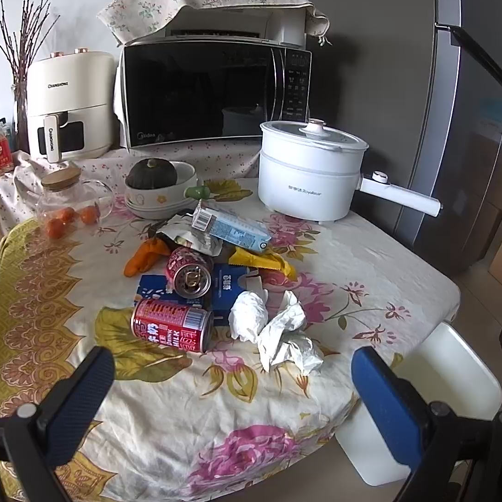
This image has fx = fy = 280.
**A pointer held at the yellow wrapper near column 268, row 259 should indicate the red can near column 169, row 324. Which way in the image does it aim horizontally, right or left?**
left

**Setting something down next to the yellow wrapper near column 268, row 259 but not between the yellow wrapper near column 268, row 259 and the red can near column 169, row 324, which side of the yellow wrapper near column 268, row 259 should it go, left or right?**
right

